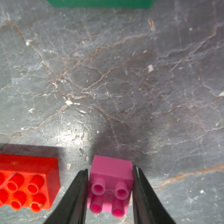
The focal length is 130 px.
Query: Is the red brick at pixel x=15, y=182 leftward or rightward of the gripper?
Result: Left
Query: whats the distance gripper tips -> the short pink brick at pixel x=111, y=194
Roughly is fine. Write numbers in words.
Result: Ten millimetres
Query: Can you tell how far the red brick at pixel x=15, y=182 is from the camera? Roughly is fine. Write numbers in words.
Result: Ninety-two millimetres
